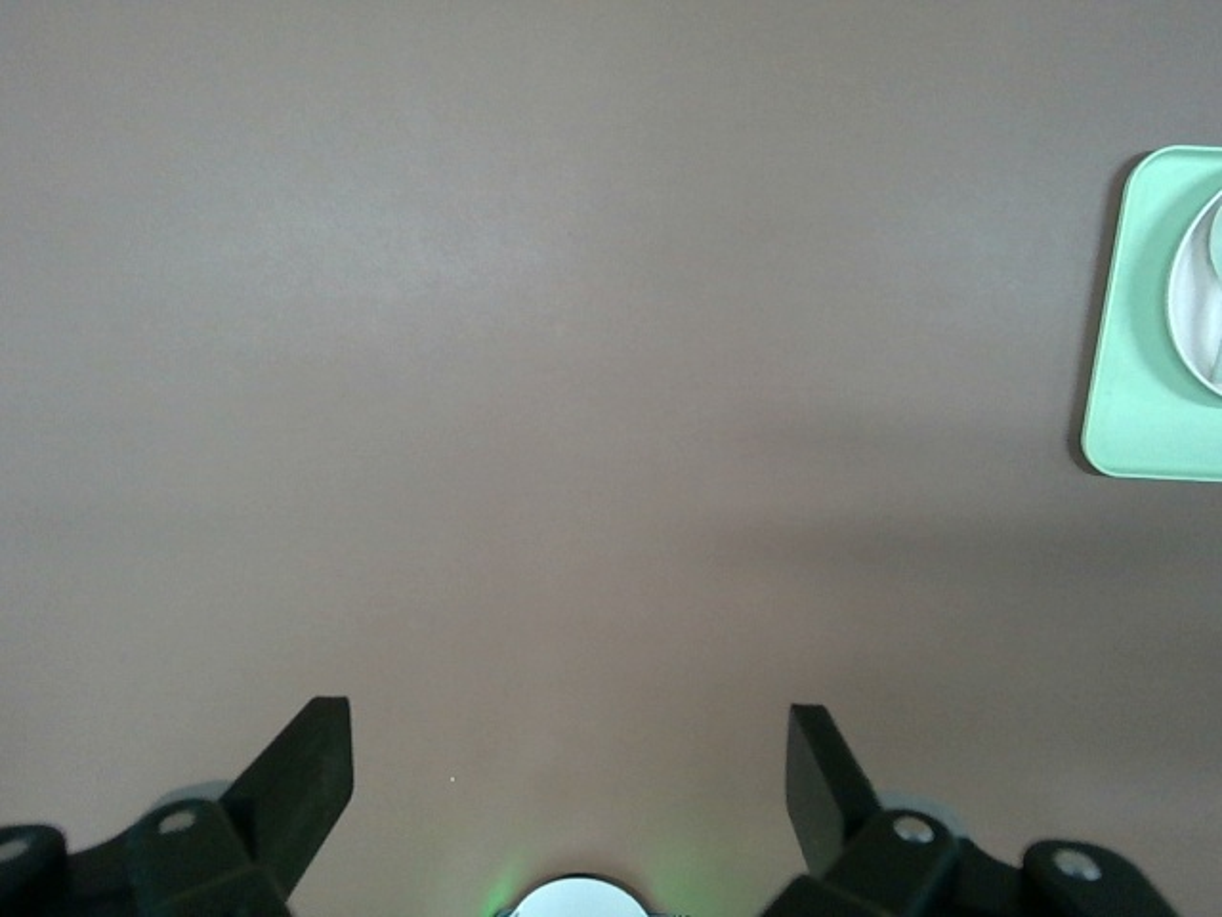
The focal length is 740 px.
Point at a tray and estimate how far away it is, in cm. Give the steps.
Location: (1152, 425)
Edges: (1152, 153), (1152, 476)
Size in the image = 476 - 153 = 323 px
True size: about 26.5 cm
Depth = focal length * true size / size in the image = 740 * 26.5 / 323 = 60.7 cm
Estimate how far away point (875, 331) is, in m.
0.62
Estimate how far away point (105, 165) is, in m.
0.61
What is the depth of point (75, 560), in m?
0.67
